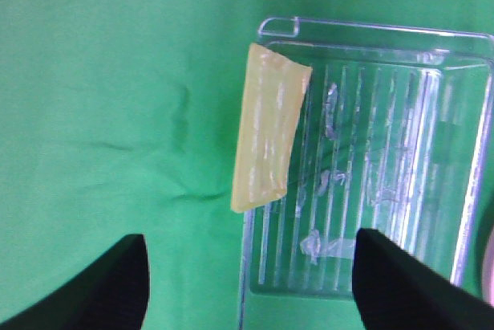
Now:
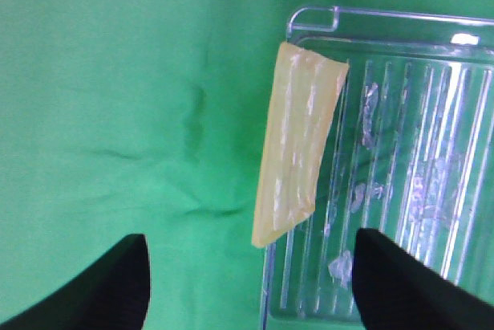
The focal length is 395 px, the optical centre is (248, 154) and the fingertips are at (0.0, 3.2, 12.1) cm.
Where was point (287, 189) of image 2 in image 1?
[261, 170]
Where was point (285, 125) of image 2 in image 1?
[257, 113]
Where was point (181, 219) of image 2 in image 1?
[170, 204]
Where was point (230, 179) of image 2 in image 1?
[213, 167]
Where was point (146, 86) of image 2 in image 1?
[138, 86]
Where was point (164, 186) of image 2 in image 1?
[155, 174]
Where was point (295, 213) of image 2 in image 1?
[269, 192]
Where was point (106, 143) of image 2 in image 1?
[102, 136]
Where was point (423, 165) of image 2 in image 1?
[377, 154]
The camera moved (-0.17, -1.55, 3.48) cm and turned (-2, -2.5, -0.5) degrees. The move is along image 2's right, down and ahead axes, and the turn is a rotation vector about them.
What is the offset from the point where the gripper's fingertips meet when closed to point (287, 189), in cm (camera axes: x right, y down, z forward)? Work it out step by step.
Match in image 1: (261, 170)
Lens distortion: small
Without the rotation = (261, 170) rotated by (2, 2.5, 0.5) degrees = (278, 156)
Disparity in y = 156 - 189 = -33 px
Pixels from centre = 156 - 154 = 2 px
Depth = (focal length * move down - pixels from centre * move ahead) / disparity = (395 * (-1.55) - 2 * 3.48) / (-33) = (-612.25 - 6.96) / (-33) = -619.21 / (-33) = 18.8 cm
Right of the camera = (x - centre x) * depth / focal length = (287 - 248) * 18.8 / 395 = 1.9 cm
Down from the camera = (y - centre y) * depth / focal length = (189 - 154) * 18.8 / 395 = 1.7 cm
From the fingertips = (right, down, depth) - fingertips = (1.9, 1.7, 18.8) - (0.0, 3.2, 12.1) = (1.9, -1.5, 6.7) cm
Between the fingers? no
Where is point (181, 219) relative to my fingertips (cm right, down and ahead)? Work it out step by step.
Match in image 1: (170, 204)
Lens distortion: small
Without the rotation = (170, 204) rotated by (2, 2.5, 0.5) degrees = (188, 189)
Disparity in y = 189 - 219 = -30 px
Pixels from centre = 189 - 154 = 35 px
Depth = (focal length * move down - pixels from centre * move ahead) / disparity = (395 * (-1.55) - 35 * 3.48) / (-30) = (-612.25 - 121.8) / (-30) = -734.05 / (-30) = 24.5 cm
Right of the camera = (x - centre x) * depth / focal length = (181 - 248) * 24.5 / 395 = -4.2 cm
Down from the camera = (y - centre y) * depth / focal length = (219 - 154) * 24.5 / 395 = 4.0 cm
From the fingertips = (right, down, depth) - fingertips = (-4.2, 4.0, 24.5) - (0.0, 3.2, 12.1) = (-4.2, 0.8, 12.4) cm
Between the fingers? no
